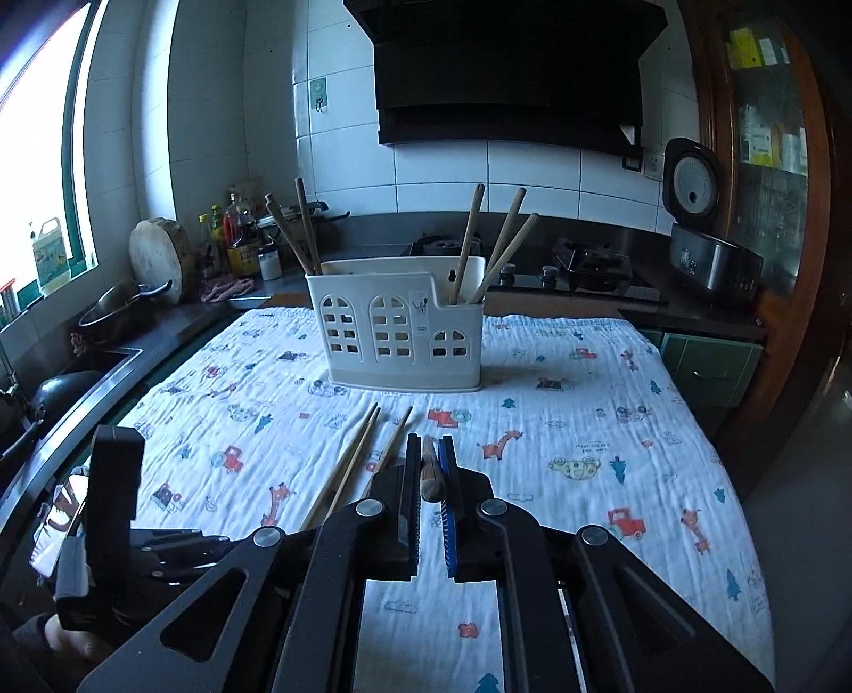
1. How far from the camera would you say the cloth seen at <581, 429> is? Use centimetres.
31.8 centimetres
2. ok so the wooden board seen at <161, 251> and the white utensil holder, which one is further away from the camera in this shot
the wooden board
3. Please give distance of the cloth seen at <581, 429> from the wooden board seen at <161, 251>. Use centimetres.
109.5 centimetres
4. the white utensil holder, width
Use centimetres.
18.6 centimetres
